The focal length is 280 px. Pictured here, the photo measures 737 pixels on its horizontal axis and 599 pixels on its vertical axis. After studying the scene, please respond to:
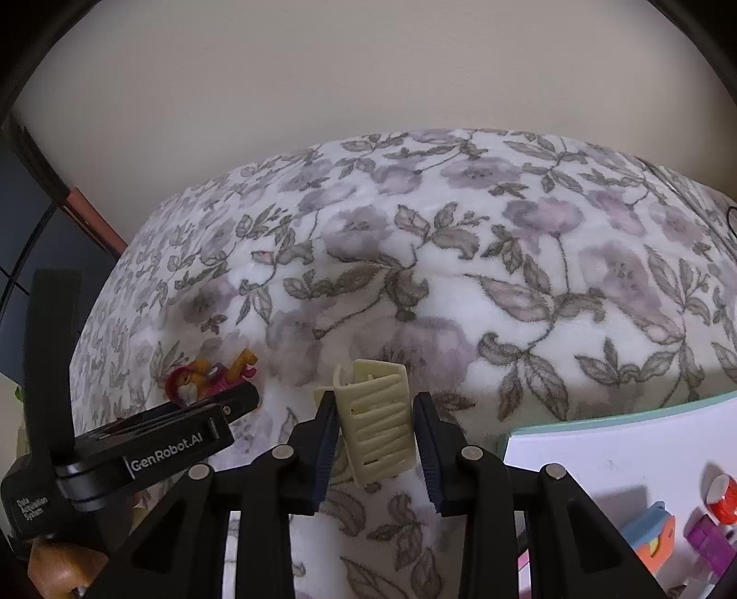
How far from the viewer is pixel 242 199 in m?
0.35

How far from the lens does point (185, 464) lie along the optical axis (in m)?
0.09

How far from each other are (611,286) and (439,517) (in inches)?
7.08

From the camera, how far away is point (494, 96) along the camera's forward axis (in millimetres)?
235

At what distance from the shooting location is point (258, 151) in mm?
411

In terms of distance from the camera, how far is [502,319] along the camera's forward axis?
0.16m

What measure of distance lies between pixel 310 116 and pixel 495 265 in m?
0.36

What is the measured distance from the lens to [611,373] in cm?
12.0

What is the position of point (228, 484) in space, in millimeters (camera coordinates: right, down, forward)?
(-41, 45, 63)

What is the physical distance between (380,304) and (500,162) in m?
0.19

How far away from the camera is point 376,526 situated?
0.409ft

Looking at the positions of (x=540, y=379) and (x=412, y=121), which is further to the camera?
(x=412, y=121)

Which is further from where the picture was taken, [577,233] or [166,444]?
[577,233]

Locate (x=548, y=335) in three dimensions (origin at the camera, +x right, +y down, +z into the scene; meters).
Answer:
(0.103, 0.006, 0.144)

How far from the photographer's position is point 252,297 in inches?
9.16

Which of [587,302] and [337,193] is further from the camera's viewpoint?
[337,193]

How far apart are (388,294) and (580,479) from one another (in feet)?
0.54

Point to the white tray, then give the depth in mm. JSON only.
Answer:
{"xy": [599, 456], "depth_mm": 101}
